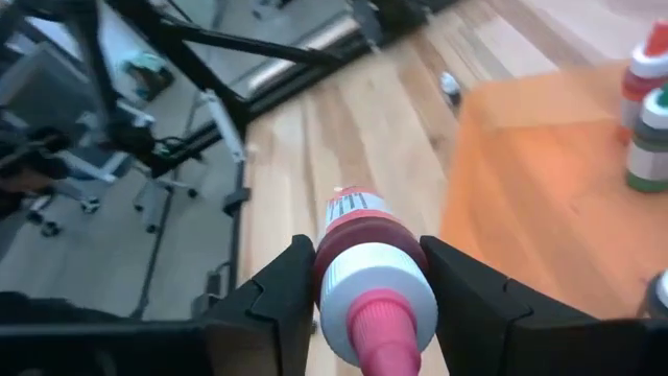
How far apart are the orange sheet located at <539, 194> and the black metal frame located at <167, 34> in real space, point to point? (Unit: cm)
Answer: The black metal frame located at <167, 34> lies at a distance from the orange sheet located at <539, 194> of about 62.4 centimeters.
